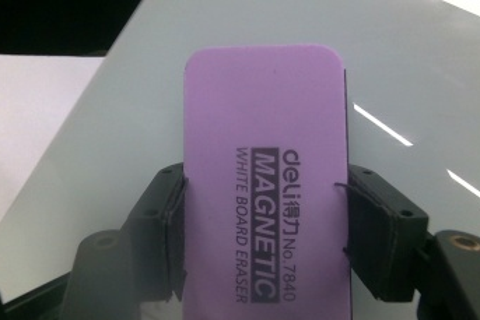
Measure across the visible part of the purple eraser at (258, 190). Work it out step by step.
True size ≈ 4.5 cm
Opposite edges: (188, 190), (343, 190)
Size in pixels = 343 - 188 = 155 px
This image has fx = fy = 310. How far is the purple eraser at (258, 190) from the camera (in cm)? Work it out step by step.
Distance = focal length · true size / size in pixels = 310 · 4.5 / 155 = 9.0 cm
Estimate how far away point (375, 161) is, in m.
0.138
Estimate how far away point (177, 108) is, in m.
0.154
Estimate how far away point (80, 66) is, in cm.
45.9
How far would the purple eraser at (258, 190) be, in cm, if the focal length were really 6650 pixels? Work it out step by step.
Distance = focal length · true size / size in pixels = 6650 · 4.5 / 155 = 193.1 cm
